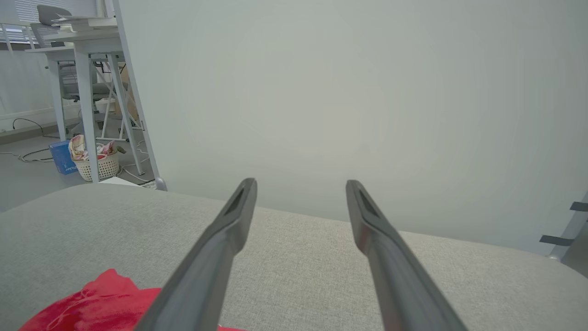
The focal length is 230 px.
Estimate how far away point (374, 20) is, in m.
0.44
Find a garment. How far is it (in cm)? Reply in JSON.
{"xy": [107, 307], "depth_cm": 19.1}
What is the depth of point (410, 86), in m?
0.46
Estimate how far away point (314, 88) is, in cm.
52.3
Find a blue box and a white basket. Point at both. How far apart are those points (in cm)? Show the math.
Blue box: pixel (58, 148), depth ≈ 142.5 cm
White basket: pixel (107, 162), depth ≈ 134.8 cm
Offset across the image ≈ 42.3 cm
Depth offset = 142.5 - 134.8 = 7.7 cm
Total distance = √(offset across the image² + depth offset²) = √(42.3² + 7.7²) = 43.0 cm
